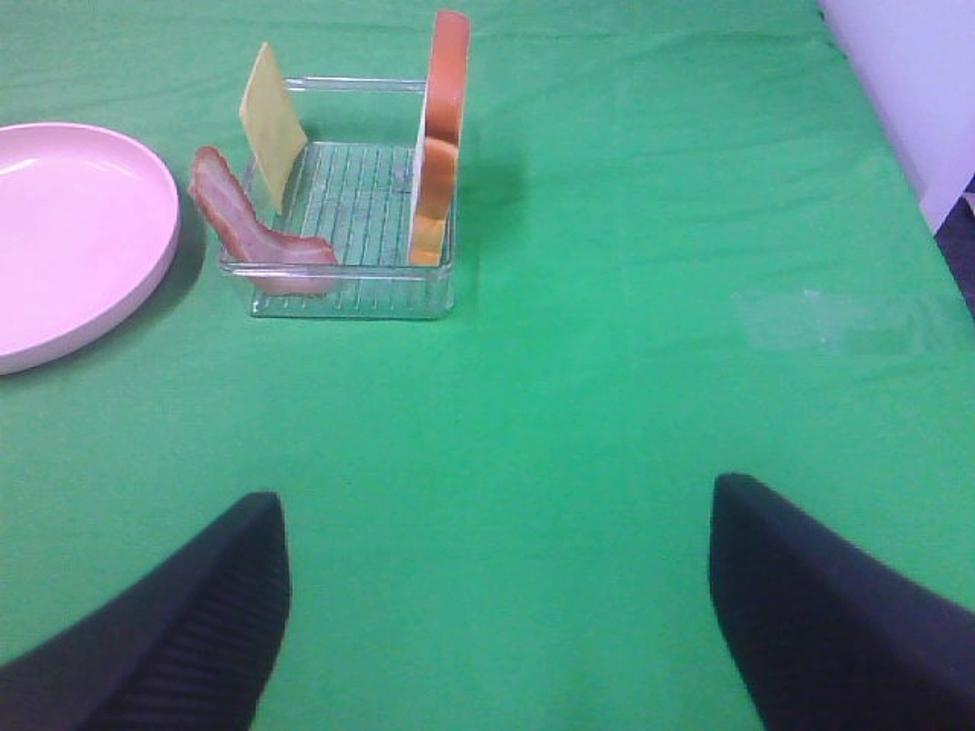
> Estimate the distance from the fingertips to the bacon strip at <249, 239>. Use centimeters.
~36.8 cm
